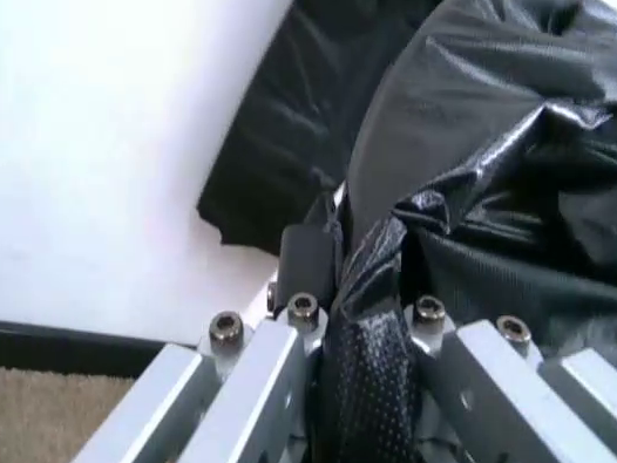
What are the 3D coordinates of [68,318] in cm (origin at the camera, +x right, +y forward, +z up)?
(-27.4, 43.5, -7.4)

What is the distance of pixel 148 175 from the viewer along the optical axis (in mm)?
389

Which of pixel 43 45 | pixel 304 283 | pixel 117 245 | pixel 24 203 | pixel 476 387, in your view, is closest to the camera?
pixel 476 387

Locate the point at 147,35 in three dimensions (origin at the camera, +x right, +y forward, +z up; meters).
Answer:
(-0.142, 0.331, 0.130)

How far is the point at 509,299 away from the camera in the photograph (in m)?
0.117

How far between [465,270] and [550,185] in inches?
1.52

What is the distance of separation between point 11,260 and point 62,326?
8.4 centimetres

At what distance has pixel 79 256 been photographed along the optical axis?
0.403 meters

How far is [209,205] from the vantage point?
400 millimetres

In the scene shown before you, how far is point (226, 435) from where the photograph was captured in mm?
64

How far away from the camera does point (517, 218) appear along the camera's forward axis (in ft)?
0.408

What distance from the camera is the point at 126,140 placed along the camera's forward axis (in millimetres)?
365

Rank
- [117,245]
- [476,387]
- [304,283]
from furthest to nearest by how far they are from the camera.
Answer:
[117,245] → [304,283] → [476,387]

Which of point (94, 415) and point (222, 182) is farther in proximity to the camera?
point (94, 415)

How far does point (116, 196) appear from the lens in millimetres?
387

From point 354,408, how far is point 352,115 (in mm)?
324

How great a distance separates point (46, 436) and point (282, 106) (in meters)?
0.369

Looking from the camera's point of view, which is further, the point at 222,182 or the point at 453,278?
the point at 222,182

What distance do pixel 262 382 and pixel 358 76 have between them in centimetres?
33.8

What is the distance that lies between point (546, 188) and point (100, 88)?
35.0cm

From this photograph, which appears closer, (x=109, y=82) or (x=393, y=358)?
(x=393, y=358)

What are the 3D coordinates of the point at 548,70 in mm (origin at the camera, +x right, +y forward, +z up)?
(78, 121, 39)

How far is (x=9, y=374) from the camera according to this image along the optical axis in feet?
1.408
